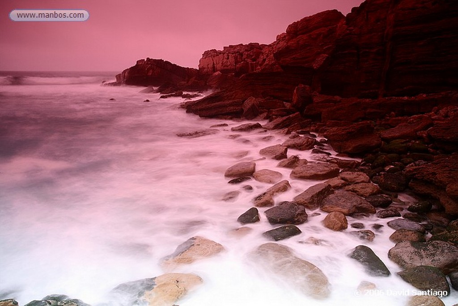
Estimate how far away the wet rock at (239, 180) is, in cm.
451.2
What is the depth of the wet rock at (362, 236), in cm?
289.8
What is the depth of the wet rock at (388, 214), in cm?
324.6
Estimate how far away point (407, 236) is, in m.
2.781
